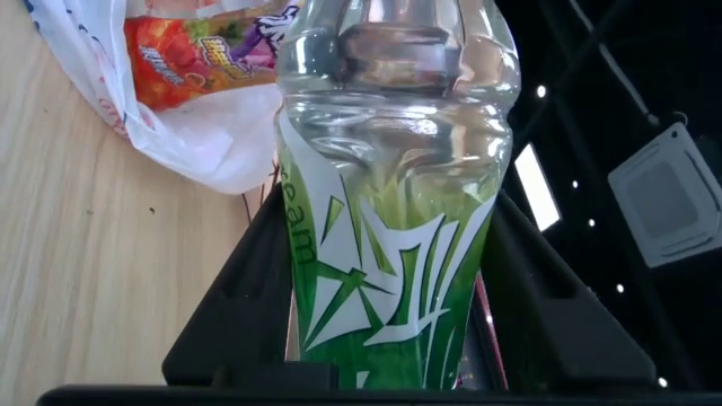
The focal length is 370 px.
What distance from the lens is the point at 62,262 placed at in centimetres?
17.3

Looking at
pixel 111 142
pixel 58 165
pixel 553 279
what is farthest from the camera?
pixel 111 142

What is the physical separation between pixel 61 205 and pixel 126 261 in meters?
0.053

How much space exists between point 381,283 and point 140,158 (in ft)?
0.779

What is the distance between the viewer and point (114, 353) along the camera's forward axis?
0.195 m

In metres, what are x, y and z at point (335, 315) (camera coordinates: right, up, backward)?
(-0.007, -0.029, -0.096)

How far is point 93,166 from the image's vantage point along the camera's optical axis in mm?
208

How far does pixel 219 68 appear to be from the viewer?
0.253m

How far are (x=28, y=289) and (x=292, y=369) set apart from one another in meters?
0.156

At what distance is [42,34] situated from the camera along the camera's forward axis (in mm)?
186

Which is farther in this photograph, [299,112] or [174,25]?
[174,25]

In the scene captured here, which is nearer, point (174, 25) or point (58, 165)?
point (58, 165)

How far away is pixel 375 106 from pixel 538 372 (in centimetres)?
6.6

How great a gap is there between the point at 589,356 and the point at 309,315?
0.064 metres

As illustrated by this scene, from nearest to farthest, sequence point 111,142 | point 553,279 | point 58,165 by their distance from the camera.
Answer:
1. point 553,279
2. point 58,165
3. point 111,142

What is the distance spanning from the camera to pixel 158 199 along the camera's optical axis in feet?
0.892

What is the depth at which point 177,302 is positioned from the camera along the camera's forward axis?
0.879 ft

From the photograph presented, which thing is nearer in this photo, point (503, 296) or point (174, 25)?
point (503, 296)

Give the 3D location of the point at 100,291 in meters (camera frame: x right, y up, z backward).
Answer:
(-0.139, -0.047, -0.195)

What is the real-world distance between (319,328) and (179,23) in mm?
242

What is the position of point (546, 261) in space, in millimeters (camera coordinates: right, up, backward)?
(44, -14, -89)

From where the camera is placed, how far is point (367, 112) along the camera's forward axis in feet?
0.278

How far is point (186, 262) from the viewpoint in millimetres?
295
